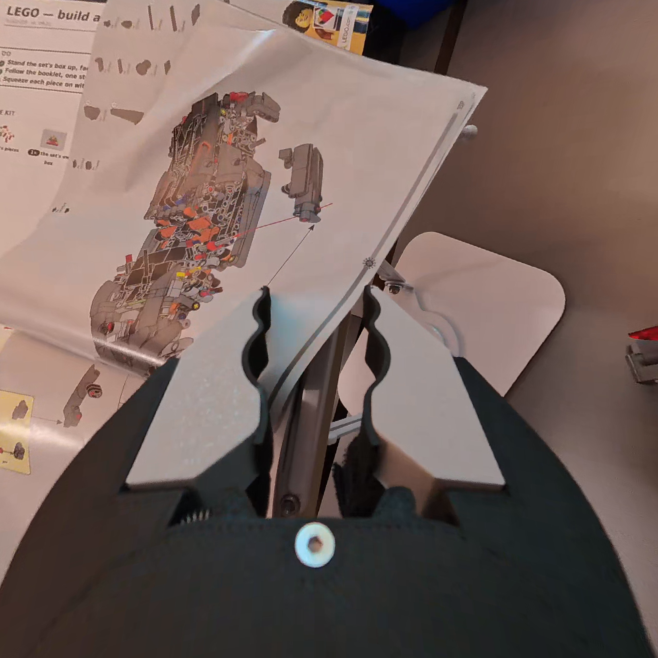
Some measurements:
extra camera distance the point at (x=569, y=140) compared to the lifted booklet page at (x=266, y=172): 8 centimetres
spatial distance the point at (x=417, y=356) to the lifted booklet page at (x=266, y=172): 14 centimetres
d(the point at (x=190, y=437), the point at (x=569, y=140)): 34 centimetres
